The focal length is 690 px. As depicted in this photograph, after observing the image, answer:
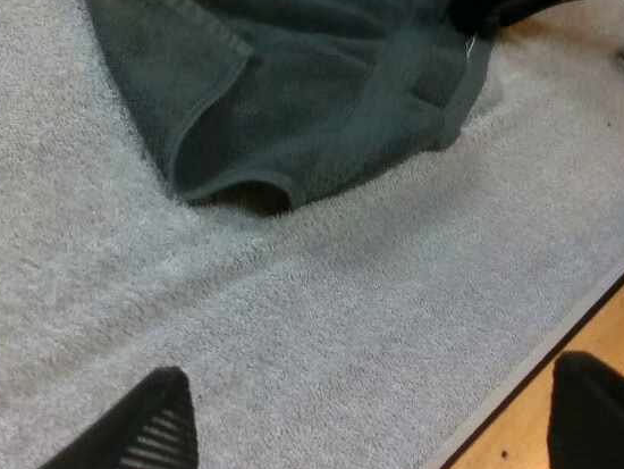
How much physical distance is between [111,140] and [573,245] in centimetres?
28.6

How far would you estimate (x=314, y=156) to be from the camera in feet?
1.301

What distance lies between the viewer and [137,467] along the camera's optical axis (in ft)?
0.259

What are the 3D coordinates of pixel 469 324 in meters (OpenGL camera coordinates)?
(0.087, -0.050, -0.381)

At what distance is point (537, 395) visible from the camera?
1.222 ft

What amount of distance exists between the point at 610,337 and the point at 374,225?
6.26 inches

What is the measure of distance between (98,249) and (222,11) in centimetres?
17.8

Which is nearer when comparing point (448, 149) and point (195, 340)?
point (195, 340)

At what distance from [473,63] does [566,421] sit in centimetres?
42.3

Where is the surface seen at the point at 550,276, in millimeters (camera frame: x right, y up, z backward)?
(146, -26, -418)

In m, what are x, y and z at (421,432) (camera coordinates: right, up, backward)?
(0.054, -0.098, -0.341)

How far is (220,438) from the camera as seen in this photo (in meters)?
0.310

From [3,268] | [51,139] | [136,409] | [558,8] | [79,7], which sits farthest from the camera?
[558,8]

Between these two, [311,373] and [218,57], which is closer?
[311,373]

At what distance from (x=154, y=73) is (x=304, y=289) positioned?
0.487 ft

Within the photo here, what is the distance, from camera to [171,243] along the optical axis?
0.350 m

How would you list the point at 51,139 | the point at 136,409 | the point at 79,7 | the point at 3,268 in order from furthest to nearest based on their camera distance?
the point at 79,7 → the point at 51,139 → the point at 3,268 → the point at 136,409

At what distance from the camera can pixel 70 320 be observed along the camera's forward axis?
315 millimetres

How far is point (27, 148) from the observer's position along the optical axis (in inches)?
13.86

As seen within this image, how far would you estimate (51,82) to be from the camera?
1.230ft

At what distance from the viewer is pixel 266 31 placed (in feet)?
1.423

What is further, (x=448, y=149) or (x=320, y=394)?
(x=448, y=149)

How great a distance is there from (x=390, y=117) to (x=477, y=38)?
127 millimetres
